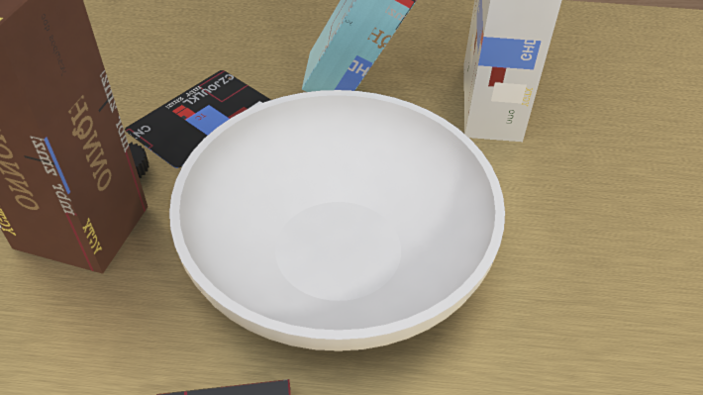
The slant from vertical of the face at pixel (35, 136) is 0°.
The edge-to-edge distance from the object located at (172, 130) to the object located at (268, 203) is 4.7 cm.
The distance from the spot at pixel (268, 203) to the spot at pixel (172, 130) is 9.9 cm.
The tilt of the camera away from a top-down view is 43°.
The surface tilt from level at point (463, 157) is 79°.
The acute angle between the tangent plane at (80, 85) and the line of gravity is 0°.
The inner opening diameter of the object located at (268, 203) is 16.1 cm.
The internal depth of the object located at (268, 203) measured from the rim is 4.3 cm.
